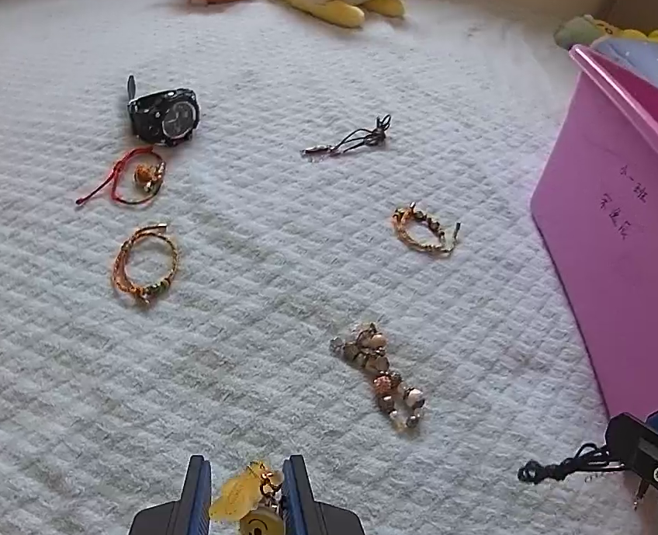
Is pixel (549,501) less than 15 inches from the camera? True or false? true
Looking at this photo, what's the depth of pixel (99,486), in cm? 22.0 centimetres
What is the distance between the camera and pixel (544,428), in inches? 12.2 inches
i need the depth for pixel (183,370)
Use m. 0.281 metres
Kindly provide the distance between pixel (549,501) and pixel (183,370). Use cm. 26.2 centimetres
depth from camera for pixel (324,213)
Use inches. 15.7 inches
